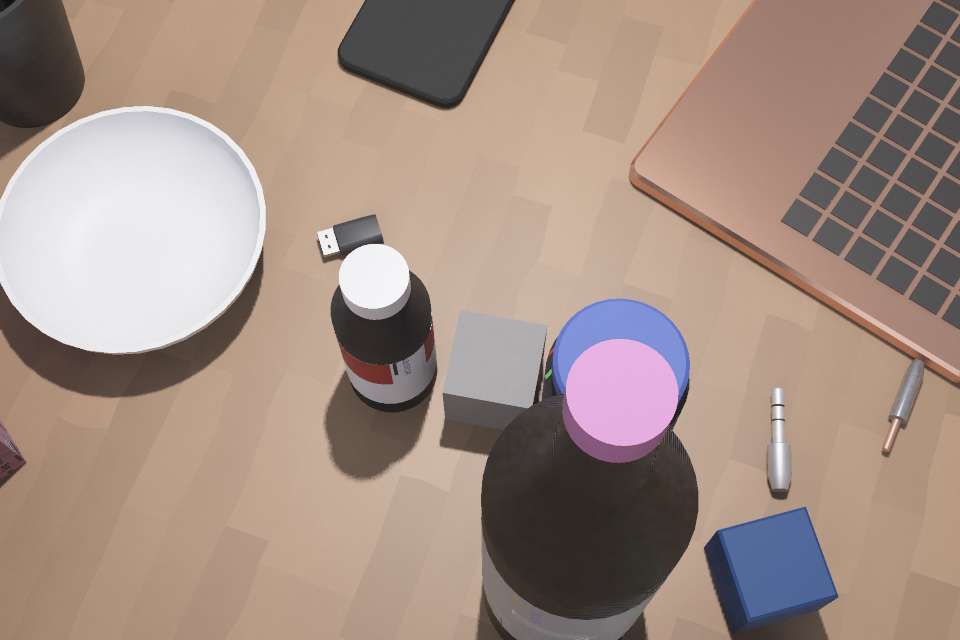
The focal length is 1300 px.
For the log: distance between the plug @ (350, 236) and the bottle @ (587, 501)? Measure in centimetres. 31.8 cm
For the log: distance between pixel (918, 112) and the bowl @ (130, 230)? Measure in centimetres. 43.0 cm
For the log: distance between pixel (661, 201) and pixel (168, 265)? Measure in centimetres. 26.5 cm
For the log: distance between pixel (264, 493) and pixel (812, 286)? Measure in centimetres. 29.9 cm
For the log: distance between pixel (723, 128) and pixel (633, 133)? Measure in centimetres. 4.9 cm
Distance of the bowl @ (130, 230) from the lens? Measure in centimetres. 69.2 cm
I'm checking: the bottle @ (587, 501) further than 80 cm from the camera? no
